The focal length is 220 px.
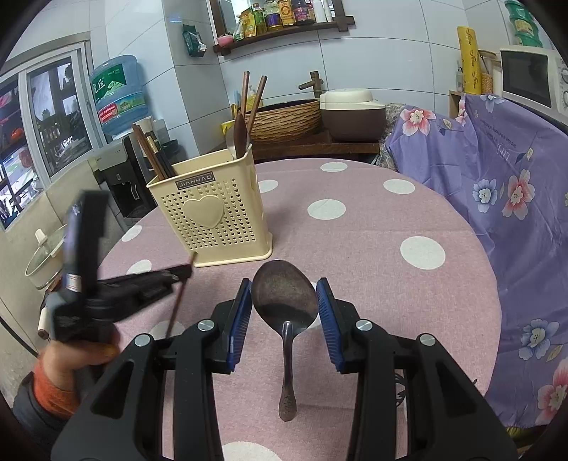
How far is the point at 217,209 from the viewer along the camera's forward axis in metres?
0.266

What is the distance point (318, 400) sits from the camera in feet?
0.500

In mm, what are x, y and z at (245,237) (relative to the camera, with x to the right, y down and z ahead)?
(-54, 12, 299)

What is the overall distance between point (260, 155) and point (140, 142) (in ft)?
1.963

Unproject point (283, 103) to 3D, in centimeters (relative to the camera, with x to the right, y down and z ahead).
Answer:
(-0.8, -64.3, 98.3)

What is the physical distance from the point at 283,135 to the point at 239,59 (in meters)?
0.668

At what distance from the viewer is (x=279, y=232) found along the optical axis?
1.197 ft

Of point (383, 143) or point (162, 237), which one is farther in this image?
point (383, 143)

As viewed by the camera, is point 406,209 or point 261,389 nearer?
point 261,389

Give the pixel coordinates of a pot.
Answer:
[43, 255]

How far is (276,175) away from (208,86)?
817 mm

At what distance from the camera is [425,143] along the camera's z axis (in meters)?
0.566

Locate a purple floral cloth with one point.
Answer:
(504, 199)

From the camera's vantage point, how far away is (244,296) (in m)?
0.107

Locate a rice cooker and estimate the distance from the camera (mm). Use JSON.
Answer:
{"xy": [351, 114], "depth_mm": 605}

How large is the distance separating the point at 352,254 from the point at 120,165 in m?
1.003

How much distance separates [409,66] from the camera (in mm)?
745

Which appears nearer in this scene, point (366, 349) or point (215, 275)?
point (366, 349)

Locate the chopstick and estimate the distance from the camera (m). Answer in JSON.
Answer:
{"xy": [178, 301], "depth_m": 0.278}

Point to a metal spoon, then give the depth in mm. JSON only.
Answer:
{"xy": [284, 294], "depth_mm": 115}

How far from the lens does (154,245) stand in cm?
40.8

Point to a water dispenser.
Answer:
[117, 106]

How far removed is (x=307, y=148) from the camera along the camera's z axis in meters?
0.750
